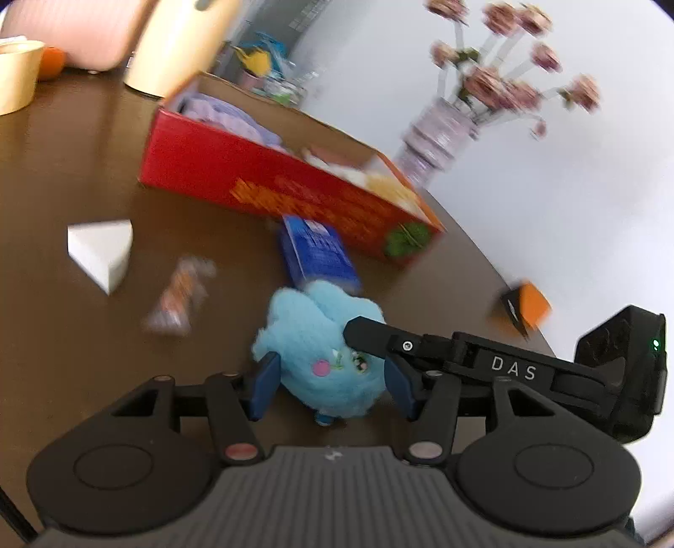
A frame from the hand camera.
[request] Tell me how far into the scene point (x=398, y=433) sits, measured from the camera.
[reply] Approx. 7.7 in.
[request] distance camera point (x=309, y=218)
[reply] Approx. 11.8 in.
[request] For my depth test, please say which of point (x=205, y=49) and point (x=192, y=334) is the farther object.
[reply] Point (x=205, y=49).
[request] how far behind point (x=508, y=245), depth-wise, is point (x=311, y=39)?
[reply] Approx. 54.9 in.
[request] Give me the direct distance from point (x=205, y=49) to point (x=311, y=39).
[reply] Approx. 96.4 in.
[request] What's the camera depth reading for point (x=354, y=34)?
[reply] Approx. 61.0 in.
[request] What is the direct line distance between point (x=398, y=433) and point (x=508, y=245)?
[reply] Approx. 26.9 in.
